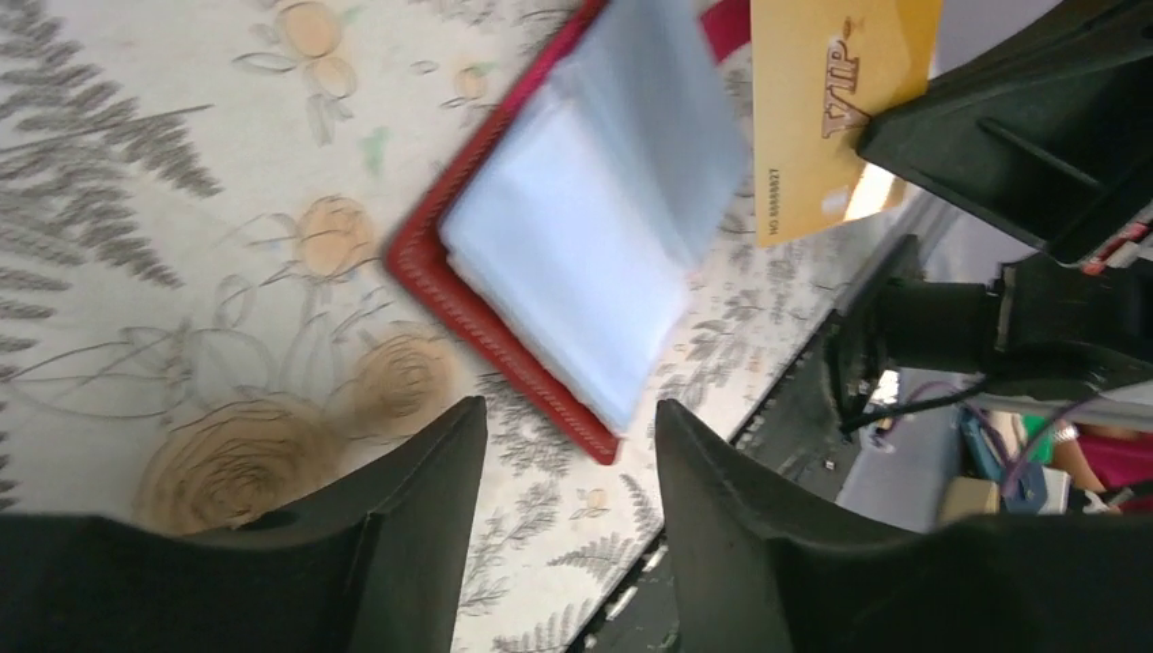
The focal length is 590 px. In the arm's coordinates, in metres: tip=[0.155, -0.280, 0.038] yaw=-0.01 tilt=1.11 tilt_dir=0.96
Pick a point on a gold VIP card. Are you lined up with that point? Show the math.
Gold VIP card: pixel (842, 51)
Going straight down, the gripper lands at: (507, 396)
Offset right in the image ≈ 0.058 m
Offset up in the image ≈ 0.096 m
Image right, in the arm's axes = (cos(yaw), sin(yaw)) = (cos(-0.01), sin(-0.01)) = (1.000, -0.010)
Image up, in the arm's axes = (-sin(yaw), cos(yaw)) = (0.010, 1.000)
Move = offset right · image right + offset up · image up = 0.058 · (1.000, -0.010) + 0.096 · (0.010, 1.000) = (0.059, 0.095) m
Target = tip + move = (0.155, -0.280) + (0.059, 0.095) = (0.214, -0.185) m
Distance to move = √(0.059² + 0.095²) = 0.112 m
Lined up (within 0.02 m)? 0.112 ≥ 0.02, so no
